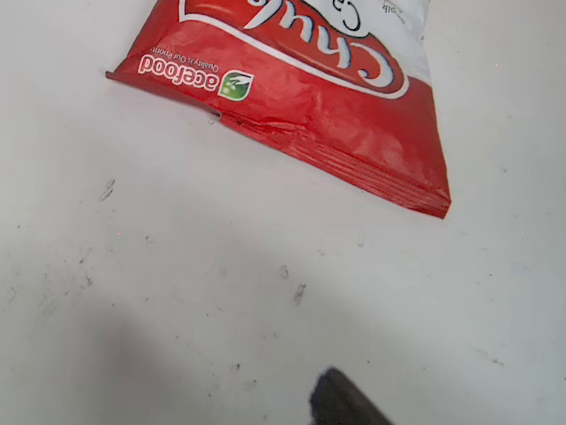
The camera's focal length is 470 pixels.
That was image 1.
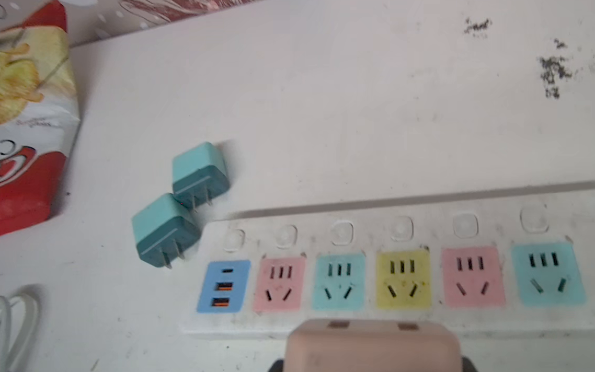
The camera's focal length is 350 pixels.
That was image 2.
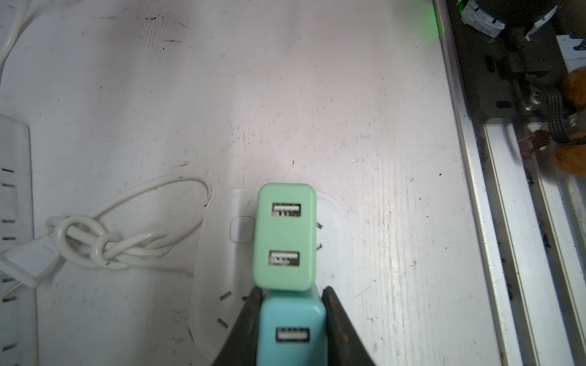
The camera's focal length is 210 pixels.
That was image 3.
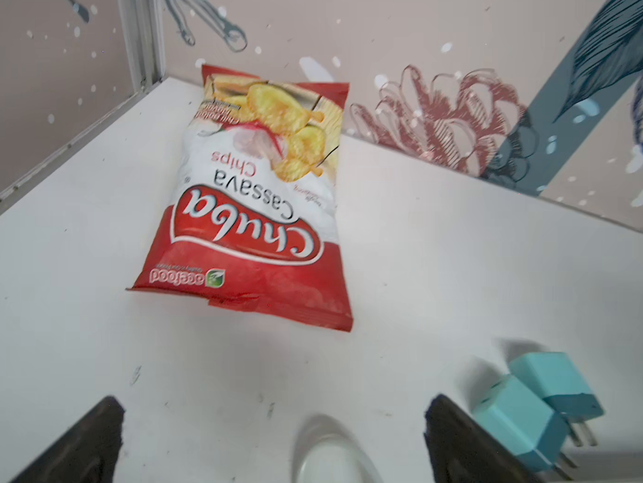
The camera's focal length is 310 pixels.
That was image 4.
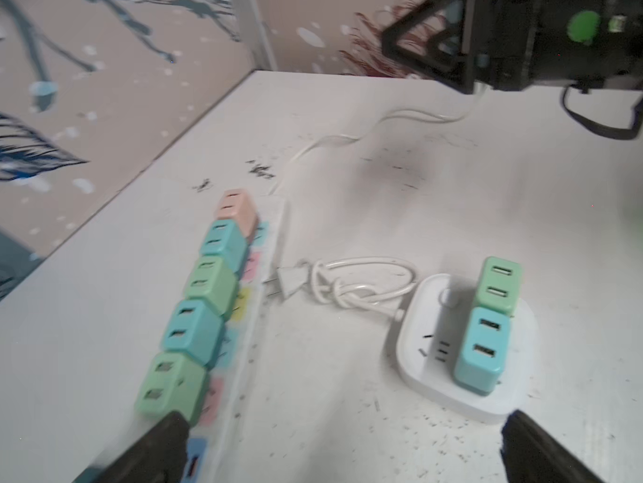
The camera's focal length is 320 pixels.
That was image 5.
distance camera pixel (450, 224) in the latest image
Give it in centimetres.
35.2 cm
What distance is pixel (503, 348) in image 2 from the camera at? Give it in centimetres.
19.7 cm
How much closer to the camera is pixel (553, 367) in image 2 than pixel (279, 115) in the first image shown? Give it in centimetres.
7.7 cm
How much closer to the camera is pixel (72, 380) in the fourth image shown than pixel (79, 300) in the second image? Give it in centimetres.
16.0 cm
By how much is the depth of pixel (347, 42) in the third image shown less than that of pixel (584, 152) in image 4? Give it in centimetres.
29.1 cm
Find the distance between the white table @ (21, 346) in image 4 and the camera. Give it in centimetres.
19.6 cm
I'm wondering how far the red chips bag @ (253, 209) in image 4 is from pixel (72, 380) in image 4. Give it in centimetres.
17.9 cm
